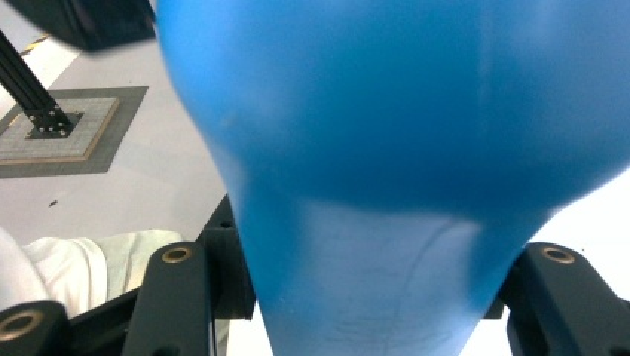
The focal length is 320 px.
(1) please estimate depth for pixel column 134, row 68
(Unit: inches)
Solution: Maybe 34.5 inches.
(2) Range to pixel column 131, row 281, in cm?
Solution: Roughly 30.0 centimeters from the viewpoint.
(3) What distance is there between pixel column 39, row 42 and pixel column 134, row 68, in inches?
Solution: ~8.3 inches
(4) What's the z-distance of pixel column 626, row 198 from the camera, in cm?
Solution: It's about 30.3 centimeters away.
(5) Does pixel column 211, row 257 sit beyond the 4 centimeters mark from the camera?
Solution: Yes
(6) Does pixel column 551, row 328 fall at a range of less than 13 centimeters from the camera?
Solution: Yes
